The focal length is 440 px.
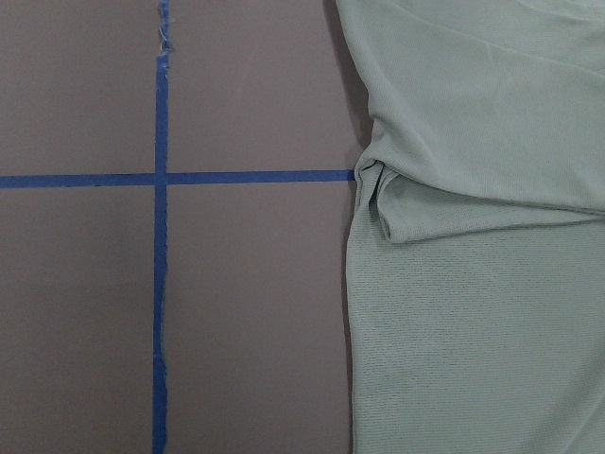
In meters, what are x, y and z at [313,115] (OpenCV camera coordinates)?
(0.009, -0.099, 0.383)

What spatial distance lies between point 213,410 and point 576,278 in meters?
0.315

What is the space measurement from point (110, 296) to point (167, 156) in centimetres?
11.8

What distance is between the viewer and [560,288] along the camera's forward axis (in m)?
0.370

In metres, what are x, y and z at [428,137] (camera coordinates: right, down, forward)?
(0.112, -0.082, 0.391)

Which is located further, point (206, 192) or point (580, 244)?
point (580, 244)

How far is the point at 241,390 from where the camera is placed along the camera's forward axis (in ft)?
1.046

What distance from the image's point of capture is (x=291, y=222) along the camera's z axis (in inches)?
14.03

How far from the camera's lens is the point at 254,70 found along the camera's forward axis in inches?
15.24

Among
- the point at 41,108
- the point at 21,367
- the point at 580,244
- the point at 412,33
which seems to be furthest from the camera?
the point at 412,33

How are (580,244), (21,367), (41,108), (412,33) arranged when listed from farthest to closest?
(412,33) → (580,244) → (41,108) → (21,367)

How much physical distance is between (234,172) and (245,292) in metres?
0.099

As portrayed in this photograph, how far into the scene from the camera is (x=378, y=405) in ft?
1.070

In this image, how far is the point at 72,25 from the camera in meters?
0.375

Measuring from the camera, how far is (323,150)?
14.80 inches

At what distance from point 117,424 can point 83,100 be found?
25.1 cm

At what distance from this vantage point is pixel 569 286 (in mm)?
371

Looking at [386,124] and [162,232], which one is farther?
[386,124]

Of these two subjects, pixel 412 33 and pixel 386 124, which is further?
pixel 412 33

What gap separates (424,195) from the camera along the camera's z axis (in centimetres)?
37.7

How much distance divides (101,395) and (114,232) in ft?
0.385

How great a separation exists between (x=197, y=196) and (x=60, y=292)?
0.396 feet

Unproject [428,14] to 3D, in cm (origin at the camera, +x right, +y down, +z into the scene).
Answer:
(12.3, -21.0, 42.9)
